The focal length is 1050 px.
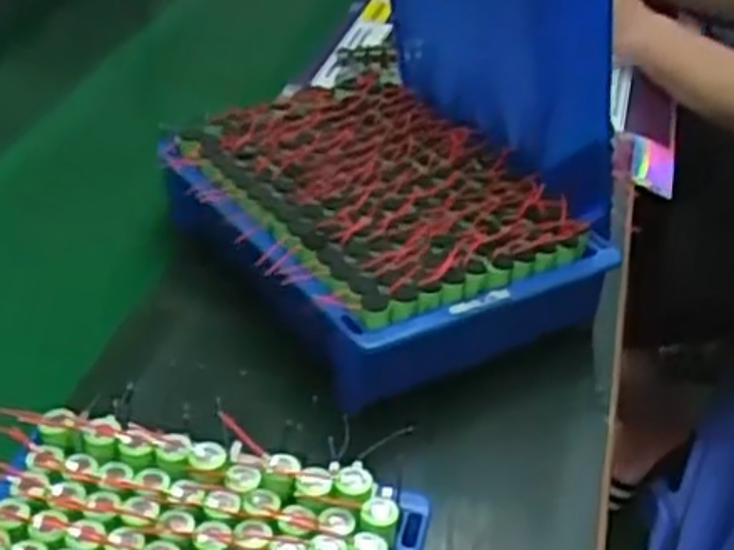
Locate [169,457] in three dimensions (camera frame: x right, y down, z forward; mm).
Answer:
(-96, 89, 506)

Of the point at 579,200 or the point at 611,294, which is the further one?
the point at 579,200

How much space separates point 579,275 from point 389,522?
0.276 metres

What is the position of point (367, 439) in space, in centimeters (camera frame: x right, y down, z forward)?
(0.0, 10.0, 64.1)

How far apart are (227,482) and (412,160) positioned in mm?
350

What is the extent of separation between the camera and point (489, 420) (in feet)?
2.228

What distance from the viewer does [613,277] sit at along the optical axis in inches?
28.23

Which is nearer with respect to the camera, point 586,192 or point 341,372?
point 341,372

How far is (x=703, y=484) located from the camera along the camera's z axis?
1.394 m

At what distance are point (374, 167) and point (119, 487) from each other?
34.4 cm

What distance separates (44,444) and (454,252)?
0.932 feet

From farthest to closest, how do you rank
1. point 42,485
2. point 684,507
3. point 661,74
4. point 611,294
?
point 684,507 > point 661,74 > point 611,294 > point 42,485

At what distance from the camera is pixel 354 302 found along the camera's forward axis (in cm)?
63.1

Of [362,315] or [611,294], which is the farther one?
[611,294]

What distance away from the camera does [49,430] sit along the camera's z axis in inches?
20.01

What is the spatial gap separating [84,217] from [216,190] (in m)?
0.637

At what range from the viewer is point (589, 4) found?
2.225 ft

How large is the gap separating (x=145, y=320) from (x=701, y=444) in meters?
0.911

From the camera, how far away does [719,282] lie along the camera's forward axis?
3.688ft

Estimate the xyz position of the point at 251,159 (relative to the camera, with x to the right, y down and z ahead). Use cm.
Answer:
(-8.5, -8.5, 76.7)

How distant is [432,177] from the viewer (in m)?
0.761

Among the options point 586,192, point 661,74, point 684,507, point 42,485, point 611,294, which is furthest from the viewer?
point 684,507

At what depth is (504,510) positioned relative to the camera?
0.616 metres
